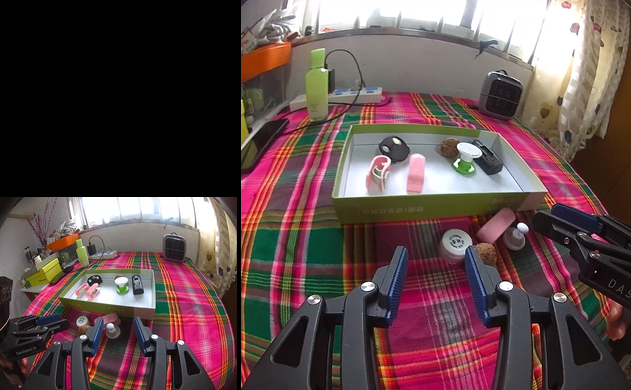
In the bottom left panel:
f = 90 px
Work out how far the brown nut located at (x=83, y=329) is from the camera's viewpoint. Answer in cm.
14.5 centimetres
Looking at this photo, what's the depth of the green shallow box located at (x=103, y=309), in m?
0.183 metres
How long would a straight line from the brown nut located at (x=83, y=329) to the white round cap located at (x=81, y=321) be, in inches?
1.2 inches
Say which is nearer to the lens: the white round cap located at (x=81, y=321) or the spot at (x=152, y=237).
the white round cap located at (x=81, y=321)
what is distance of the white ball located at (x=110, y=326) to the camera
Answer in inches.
5.5 inches
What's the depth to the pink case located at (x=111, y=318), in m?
0.160 metres
